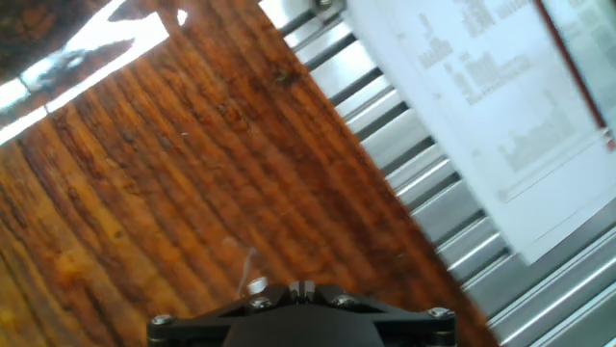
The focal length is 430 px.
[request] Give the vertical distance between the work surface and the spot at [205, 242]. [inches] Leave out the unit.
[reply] 0.0
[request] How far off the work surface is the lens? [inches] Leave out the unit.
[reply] 14.9
